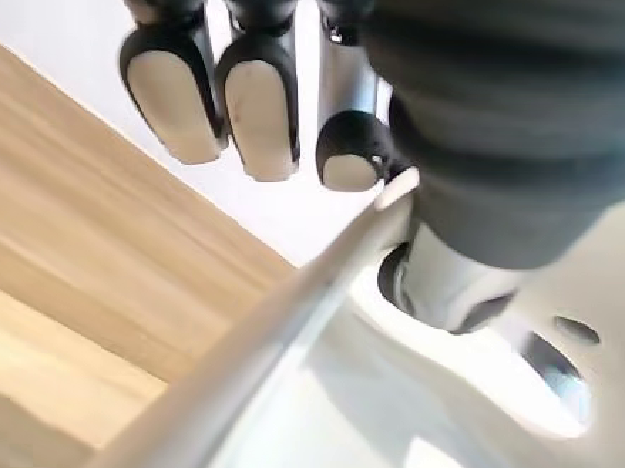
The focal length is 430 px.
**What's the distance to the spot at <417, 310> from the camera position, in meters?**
0.093 m

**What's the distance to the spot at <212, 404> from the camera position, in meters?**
0.095 m

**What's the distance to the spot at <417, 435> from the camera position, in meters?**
0.119 m

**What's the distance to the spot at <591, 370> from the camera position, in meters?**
0.106 m

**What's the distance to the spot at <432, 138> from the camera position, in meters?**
0.060 m

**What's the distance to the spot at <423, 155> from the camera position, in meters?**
0.064 m

